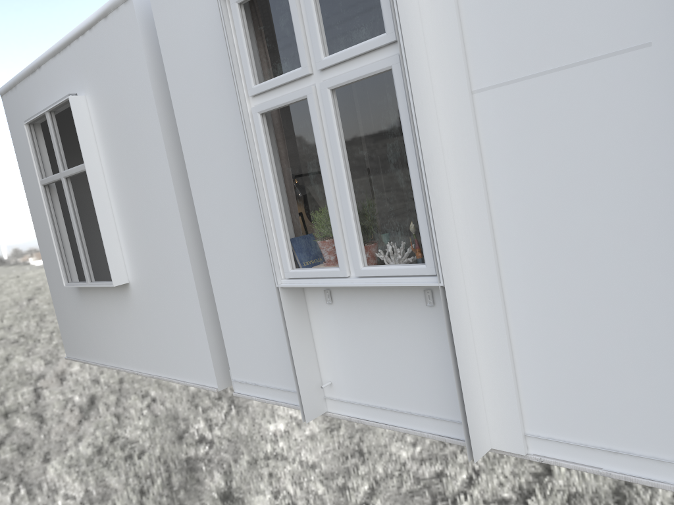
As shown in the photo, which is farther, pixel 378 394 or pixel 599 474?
pixel 378 394

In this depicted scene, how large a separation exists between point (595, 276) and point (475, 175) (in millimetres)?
600

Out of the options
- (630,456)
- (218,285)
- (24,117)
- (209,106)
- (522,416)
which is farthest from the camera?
(24,117)

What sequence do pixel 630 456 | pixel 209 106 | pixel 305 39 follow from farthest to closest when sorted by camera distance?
pixel 209 106
pixel 305 39
pixel 630 456

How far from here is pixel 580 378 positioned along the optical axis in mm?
2275

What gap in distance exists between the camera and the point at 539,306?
7.65 ft

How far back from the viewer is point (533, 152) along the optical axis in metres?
2.21

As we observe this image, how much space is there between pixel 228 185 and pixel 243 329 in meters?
0.94

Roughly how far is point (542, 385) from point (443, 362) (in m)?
0.48

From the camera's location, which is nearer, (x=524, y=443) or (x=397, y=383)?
(x=524, y=443)

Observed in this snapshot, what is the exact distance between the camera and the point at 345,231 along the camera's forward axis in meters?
2.81

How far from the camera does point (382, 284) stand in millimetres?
2647

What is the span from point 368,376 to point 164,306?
203 cm

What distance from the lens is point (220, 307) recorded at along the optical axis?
3.92m

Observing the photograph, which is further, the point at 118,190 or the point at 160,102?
the point at 118,190

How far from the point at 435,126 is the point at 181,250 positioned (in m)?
2.32

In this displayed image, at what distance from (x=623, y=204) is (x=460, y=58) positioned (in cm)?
83

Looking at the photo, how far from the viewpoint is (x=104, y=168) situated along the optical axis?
4.63 m

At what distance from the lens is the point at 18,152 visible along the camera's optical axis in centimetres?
585

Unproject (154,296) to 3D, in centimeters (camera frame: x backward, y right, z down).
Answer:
(-453, -142, 36)

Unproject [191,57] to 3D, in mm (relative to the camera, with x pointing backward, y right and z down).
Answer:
(-3545, -886, -1173)

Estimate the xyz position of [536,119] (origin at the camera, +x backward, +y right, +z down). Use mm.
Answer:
(-2175, 744, -489)

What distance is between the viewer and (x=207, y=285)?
415 centimetres
